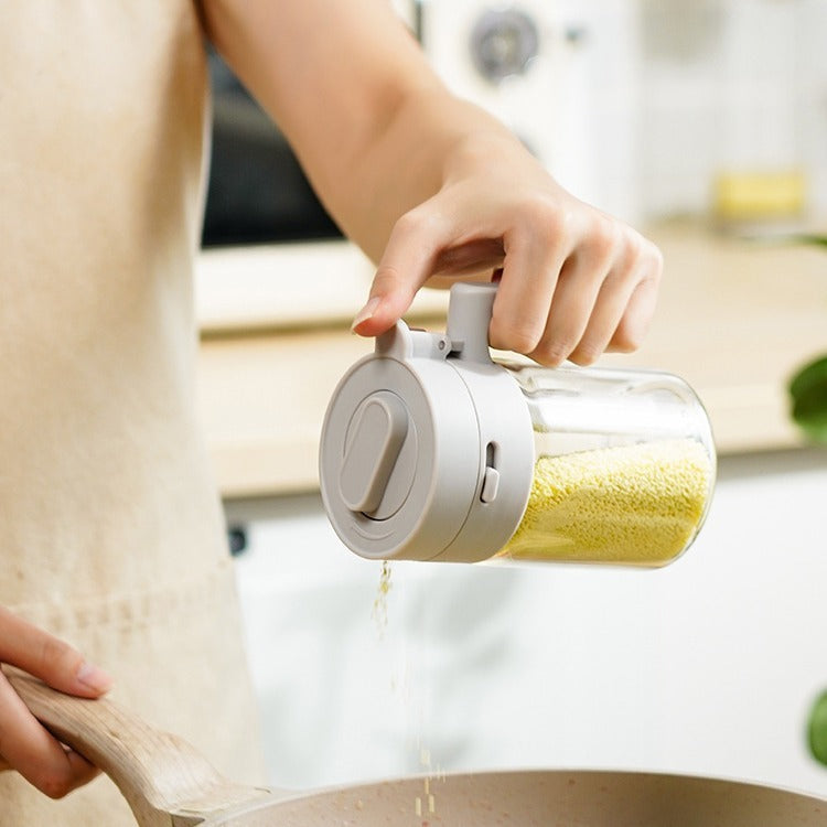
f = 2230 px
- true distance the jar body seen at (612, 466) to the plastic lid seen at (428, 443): 8.2 centimeters
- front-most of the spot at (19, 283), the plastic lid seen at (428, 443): the plastic lid seen at (428, 443)
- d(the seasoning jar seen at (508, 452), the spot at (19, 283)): 30.6 centimeters
